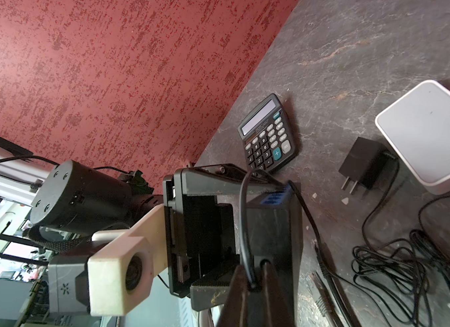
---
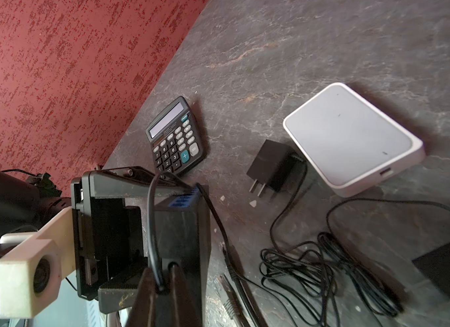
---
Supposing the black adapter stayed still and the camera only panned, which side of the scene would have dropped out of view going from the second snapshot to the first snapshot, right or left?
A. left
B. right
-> B. right
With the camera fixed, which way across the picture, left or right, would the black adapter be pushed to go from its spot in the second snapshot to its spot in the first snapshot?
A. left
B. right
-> B. right
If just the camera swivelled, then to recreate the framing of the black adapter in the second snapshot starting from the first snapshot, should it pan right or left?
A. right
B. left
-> A. right
